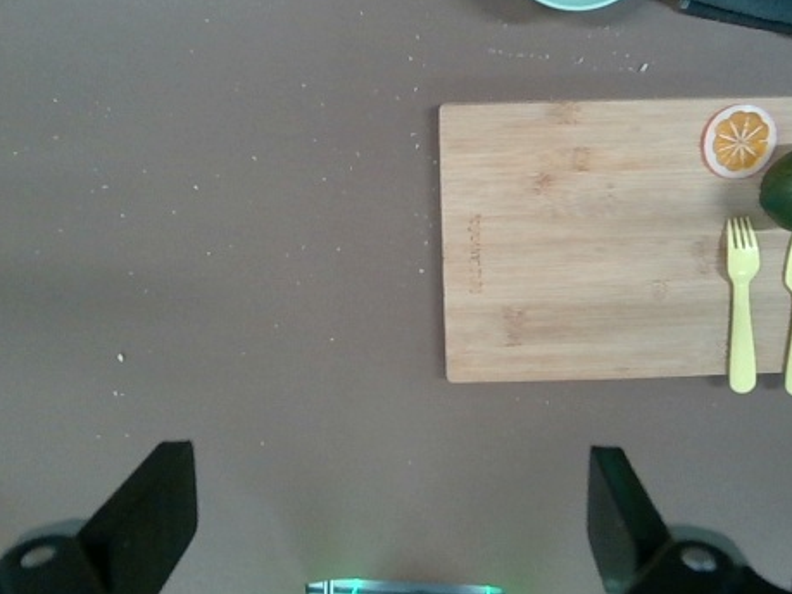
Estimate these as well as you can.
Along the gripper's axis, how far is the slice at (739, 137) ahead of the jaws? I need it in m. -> Roughly 0.359 metres ahead of the tips.
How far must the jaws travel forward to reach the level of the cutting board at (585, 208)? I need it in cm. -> Estimated 37.3 centimetres.
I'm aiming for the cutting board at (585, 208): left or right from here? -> Right, I think.
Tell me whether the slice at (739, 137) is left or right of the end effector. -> Confirmed: right.
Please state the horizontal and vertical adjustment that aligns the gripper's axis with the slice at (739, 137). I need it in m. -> Shift 0.244 metres to the right and 0.081 metres up.
